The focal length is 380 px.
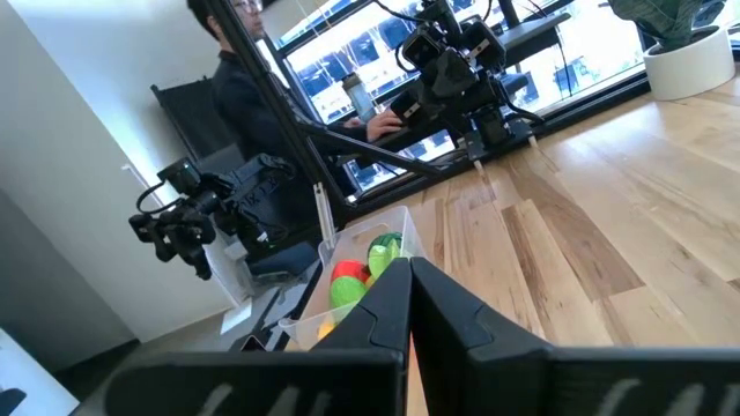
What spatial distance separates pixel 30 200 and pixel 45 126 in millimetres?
611

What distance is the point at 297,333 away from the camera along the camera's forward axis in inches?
14.86

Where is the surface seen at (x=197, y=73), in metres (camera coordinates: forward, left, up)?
(3.002, 1.423, 1.092)

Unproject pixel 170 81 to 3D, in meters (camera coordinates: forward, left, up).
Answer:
(2.820, 1.540, 0.966)

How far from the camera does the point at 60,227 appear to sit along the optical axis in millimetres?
2780

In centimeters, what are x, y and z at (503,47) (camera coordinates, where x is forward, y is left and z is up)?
(52.9, -18.3, 22.8)

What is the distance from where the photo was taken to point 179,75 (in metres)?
2.88

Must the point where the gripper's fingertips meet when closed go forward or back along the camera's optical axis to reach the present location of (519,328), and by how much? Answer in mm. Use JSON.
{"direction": "back", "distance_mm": 44}

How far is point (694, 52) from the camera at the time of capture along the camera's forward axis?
539 mm

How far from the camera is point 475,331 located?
0.211ft

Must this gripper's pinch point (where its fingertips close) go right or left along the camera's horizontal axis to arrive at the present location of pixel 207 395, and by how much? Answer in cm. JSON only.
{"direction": "left", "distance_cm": 2.7}

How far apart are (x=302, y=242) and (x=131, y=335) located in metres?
3.35

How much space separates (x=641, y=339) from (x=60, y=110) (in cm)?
317.5

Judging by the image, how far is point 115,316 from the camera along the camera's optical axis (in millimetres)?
3309

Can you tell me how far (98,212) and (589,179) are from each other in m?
3.22

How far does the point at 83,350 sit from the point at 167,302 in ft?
3.44

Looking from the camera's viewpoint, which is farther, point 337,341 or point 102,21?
point 102,21

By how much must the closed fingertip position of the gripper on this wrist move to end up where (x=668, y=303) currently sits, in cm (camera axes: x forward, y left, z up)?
(18.6, -22.3, -5.6)

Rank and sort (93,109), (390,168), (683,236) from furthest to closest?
(93,109) > (390,168) > (683,236)

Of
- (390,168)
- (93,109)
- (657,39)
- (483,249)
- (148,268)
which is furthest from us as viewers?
(148,268)

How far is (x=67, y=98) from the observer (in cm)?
238.3

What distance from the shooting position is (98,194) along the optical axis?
105.37 inches

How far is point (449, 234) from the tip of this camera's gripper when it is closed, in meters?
0.47

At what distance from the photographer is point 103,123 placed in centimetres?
241.7

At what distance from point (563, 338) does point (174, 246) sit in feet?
2.36

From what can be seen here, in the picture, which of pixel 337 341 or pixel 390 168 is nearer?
pixel 337 341

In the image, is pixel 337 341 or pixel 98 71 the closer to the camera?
pixel 337 341
